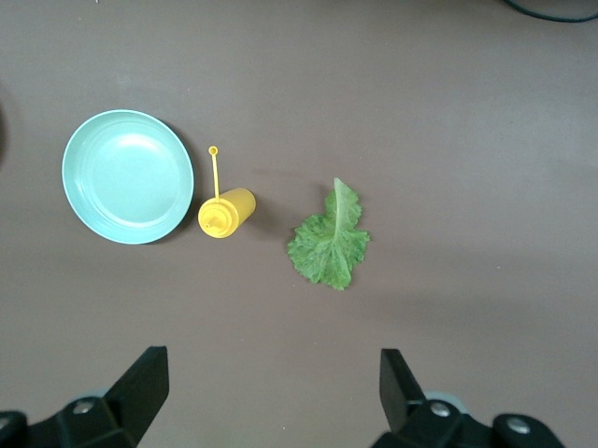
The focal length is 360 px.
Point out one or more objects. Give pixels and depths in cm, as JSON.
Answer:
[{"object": "lettuce", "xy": [329, 245], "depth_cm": 54.7}]

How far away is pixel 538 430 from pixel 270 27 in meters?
0.55

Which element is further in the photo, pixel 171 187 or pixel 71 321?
pixel 71 321

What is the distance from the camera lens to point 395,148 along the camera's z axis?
53.6cm

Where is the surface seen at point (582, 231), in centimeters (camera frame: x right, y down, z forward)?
(43.0, 0.8, 54.7)

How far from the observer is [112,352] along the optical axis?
61.7 centimetres

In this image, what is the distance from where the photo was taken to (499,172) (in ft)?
1.76

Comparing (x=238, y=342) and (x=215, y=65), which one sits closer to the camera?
(x=215, y=65)

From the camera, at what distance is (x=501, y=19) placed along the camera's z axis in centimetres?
49.8

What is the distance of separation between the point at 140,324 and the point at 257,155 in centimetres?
34.6

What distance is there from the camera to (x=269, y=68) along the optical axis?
0.52 meters

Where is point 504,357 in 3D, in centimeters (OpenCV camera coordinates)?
(33.4, 21.7, 59.0)

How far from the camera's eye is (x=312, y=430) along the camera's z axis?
63.0 cm

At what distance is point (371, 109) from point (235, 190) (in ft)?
0.75

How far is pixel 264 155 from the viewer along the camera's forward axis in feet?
1.79

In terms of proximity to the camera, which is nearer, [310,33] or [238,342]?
[310,33]

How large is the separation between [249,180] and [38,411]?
568 mm

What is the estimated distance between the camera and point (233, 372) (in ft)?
2.02
